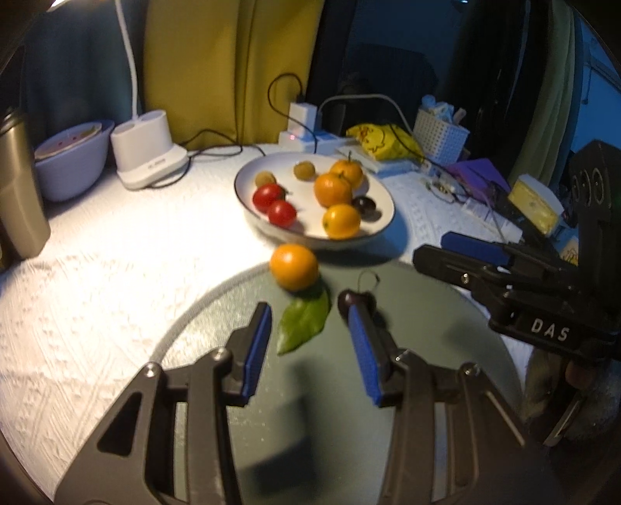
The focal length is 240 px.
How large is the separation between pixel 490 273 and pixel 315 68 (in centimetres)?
45.4

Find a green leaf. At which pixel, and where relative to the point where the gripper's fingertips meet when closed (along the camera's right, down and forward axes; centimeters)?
(305, 321), offset (-0.2, 1.3, 3.0)

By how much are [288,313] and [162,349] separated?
93 millimetres

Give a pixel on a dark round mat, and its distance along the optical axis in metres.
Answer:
(427, 350), 0.158 metres

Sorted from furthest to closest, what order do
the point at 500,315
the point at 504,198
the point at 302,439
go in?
the point at 504,198
the point at 302,439
the point at 500,315

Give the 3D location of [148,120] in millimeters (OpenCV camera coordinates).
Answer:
(-225, -183, 239)

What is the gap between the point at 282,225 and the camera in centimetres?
21.3

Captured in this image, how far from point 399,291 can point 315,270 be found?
0.082 metres

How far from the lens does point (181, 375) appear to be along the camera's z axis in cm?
6.7

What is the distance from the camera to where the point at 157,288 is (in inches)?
6.21

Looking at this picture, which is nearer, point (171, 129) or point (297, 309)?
point (297, 309)

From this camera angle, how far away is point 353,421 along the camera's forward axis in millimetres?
116

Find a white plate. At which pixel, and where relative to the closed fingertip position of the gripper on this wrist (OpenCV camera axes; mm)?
(241, 194), offset (-67, -91, 96)

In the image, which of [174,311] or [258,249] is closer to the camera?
[174,311]

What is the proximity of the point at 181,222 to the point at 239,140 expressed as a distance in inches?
9.07

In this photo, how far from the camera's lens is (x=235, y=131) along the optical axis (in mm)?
360

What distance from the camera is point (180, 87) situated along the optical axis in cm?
24.9

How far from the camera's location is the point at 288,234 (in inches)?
7.49

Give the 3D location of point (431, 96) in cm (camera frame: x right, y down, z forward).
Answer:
(26.7, -33.7, 38.5)

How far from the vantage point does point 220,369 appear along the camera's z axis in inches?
2.74
